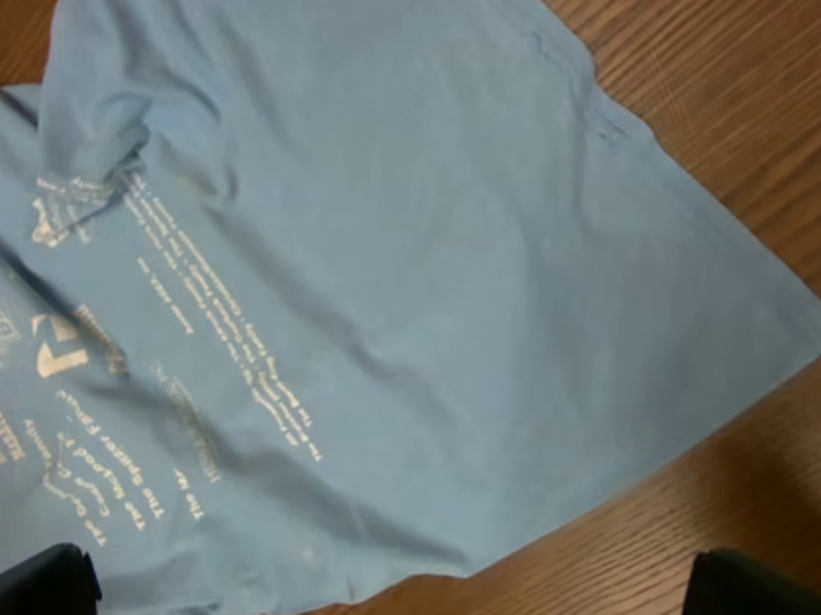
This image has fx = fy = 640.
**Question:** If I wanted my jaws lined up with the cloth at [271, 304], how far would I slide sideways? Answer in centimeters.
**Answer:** 7.0 to the left

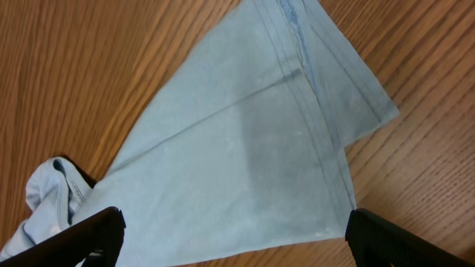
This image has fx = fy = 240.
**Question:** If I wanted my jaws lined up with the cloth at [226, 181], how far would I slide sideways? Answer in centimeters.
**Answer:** 1.0 to the left

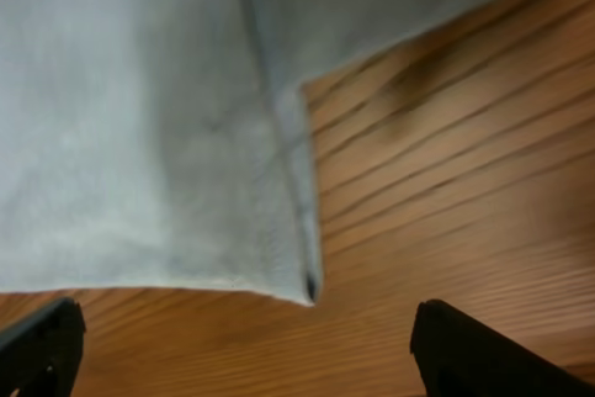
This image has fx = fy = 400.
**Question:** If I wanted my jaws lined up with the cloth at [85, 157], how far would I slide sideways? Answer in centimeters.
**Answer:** 5.8 to the left

